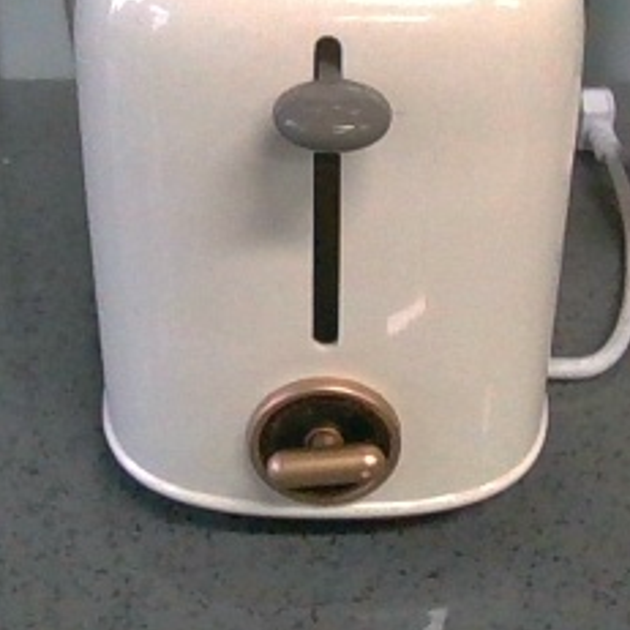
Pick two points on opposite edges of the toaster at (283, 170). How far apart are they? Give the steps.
True size ≈ 11.5 cm
Endpoints: (85, 170), (568, 170)
Size in the image = 568 - 85 = 483 px
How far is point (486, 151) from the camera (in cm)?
24.3
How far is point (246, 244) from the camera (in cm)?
25.0
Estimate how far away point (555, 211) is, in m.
0.266
